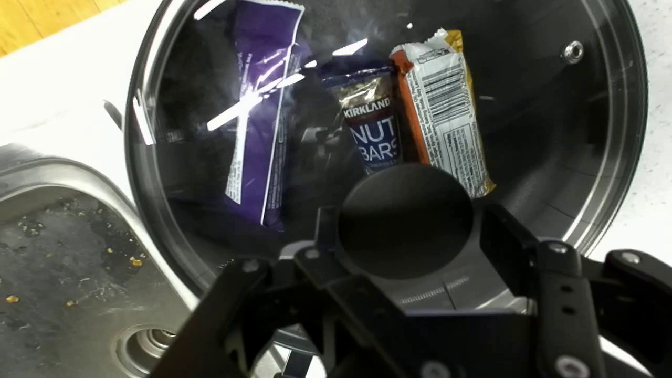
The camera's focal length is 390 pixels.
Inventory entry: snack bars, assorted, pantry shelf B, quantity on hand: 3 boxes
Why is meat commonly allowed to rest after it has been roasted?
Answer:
Resting allows the juices to redistribute, so that less liquid is lost when the meat is carved.
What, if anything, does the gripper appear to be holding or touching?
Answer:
The gripper appears to be at the round black knob of the glass lid.
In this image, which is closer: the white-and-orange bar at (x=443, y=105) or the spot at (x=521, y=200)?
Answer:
The white-and-orange bar at (x=443, y=105).
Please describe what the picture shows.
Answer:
A black gripper is positioned over a round glass lid with a black knob, beneath which three wrapped bars lie in a dark round vessel next to a metal sink.
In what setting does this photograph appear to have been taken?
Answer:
A kitchen counter beside a sink
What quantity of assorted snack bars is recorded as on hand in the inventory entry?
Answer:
The recorded quantity on hand is 3 boxes.
